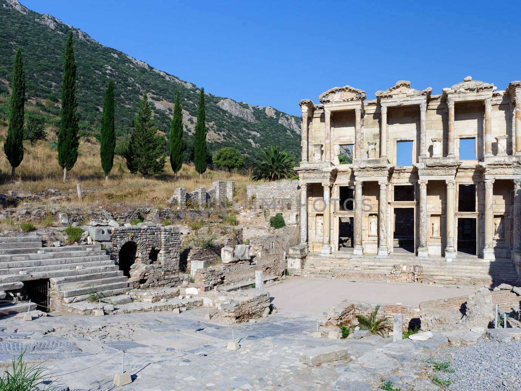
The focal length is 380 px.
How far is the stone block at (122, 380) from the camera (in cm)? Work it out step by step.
Edges: (113, 380), (132, 380)
Real size ≈ 30.8 cm
Apparent size = 132 − 113 = 19 px
Depth = focal length × real size / apparent size = 380 × 30.8 / 19 = 616.0 cm
